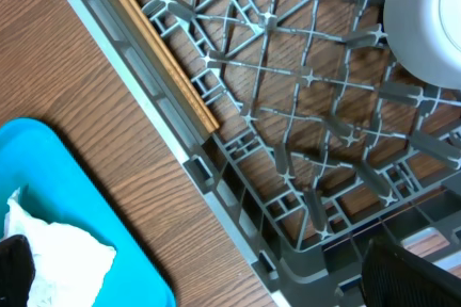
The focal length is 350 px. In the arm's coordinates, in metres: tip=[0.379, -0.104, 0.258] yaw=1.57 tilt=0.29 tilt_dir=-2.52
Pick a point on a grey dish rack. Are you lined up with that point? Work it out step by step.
Grey dish rack: at (304, 261)
Where the gripper would land: (243, 114)
Offset right in the picture ~ 0.064 m
Offset up in the picture ~ -0.135 m
Picture right, in the arm's axes = (cos(yaw), sin(yaw)) = (cos(1.57), sin(1.57)) = (0.001, 1.000)
Picture up, in the arm's axes = (-sin(yaw), cos(yaw)) = (-1.000, 0.001)
Move = offset right * picture right + offset up * picture up = 0.064 * (0.001, 1.000) + (-0.135) * (-1.000, 0.001) = (0.135, 0.064) m
Goal = tip + move = (0.379, -0.104) + (0.135, 0.064) = (0.514, -0.040) m
Length of the move = sqrt(0.135**2 + 0.064**2) = 0.149 m
Lined up (within 0.02 m)? 0.149 >= 0.02, so no
